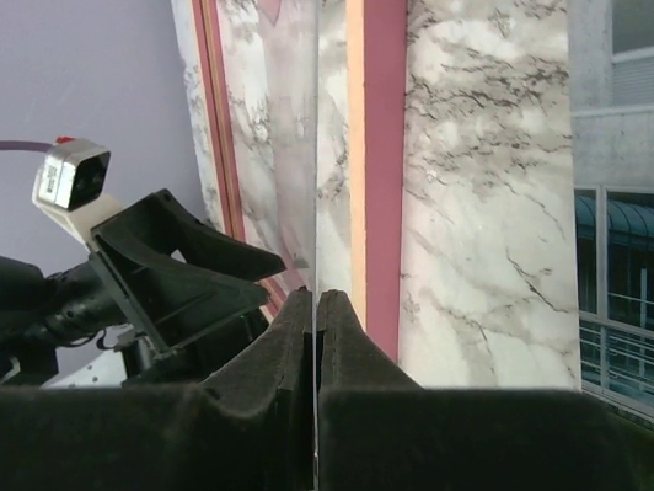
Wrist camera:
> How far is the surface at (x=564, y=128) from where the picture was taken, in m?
0.138m
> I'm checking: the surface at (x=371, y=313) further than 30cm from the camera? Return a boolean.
False
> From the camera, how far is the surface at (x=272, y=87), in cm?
35.8cm
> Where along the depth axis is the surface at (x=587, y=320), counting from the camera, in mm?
140mm
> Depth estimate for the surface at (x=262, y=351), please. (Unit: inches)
3.7in
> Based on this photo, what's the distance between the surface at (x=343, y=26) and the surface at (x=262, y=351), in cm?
19.7cm
